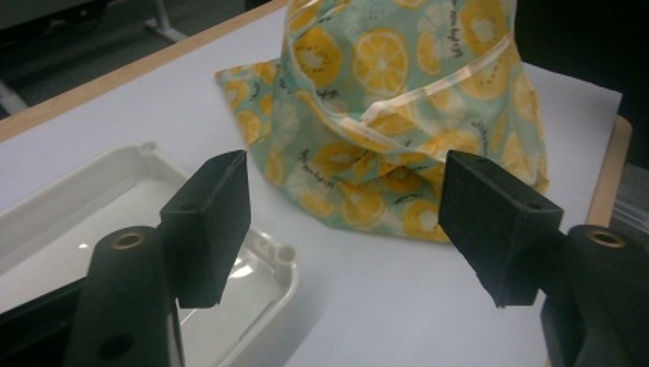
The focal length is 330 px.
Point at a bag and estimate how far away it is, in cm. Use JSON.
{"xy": [395, 83], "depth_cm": 23.7}
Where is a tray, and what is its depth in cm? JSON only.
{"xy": [110, 196], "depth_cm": 29.8}
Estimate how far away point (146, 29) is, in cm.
180.9
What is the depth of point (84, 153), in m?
0.335
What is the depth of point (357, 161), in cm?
27.6
